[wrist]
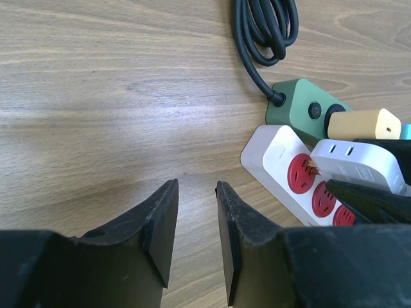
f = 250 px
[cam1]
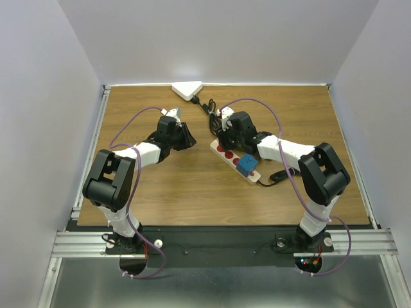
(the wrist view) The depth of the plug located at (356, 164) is 0.17 m.
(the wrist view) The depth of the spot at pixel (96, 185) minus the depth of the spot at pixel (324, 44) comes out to -0.11 m.
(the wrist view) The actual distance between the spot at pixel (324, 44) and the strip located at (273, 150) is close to 0.16 m.
